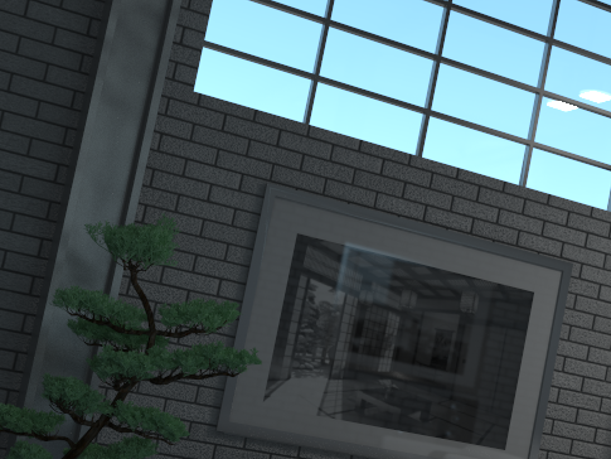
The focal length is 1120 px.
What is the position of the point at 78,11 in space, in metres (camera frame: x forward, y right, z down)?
(4.31, -0.86, -0.82)

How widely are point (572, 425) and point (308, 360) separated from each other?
52.4 inches

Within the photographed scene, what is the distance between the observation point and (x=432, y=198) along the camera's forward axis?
15.8 feet

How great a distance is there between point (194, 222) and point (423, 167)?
3.42ft

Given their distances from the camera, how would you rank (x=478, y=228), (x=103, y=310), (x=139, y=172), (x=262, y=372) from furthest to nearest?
(x=478, y=228) → (x=262, y=372) → (x=139, y=172) → (x=103, y=310)

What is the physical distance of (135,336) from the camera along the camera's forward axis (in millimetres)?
3145

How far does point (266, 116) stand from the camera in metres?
4.55

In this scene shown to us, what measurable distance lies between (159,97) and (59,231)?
60cm

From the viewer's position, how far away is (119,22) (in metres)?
4.14

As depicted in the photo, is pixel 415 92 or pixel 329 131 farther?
pixel 415 92

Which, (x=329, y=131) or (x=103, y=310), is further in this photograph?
(x=329, y=131)

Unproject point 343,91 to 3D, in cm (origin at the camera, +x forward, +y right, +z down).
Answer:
(489, 17, -60)

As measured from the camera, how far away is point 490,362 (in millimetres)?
4847

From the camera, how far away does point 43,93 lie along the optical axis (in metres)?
4.25

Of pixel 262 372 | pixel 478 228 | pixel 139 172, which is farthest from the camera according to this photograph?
pixel 478 228

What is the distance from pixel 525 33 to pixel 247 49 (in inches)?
53.6

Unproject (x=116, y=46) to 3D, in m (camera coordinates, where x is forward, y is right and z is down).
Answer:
(4.13, -0.69, -0.67)

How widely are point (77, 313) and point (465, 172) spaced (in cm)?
227

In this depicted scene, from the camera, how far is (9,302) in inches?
164

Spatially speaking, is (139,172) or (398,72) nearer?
(139,172)

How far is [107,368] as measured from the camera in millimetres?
2993

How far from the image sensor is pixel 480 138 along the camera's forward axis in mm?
5124

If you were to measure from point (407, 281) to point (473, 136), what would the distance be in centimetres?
82
